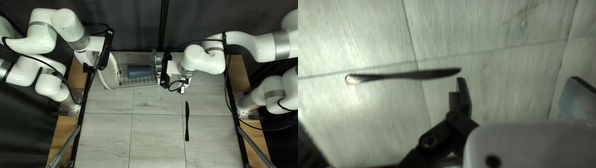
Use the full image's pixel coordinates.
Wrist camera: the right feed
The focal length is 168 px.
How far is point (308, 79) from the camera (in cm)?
35.0
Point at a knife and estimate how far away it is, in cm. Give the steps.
Location: (431, 74)
Edge pixels: (344, 79), (458, 72)
Size in pixels = sqrt((458 - 344)**2 + (79 - 72)**2) = 114 px
Physical size ~ 24.2 cm
Depth = focal length * physical size / size in pixels = 168 * 24.2 / 114 = 35.7 cm
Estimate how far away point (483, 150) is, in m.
0.073
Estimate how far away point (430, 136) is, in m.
0.100
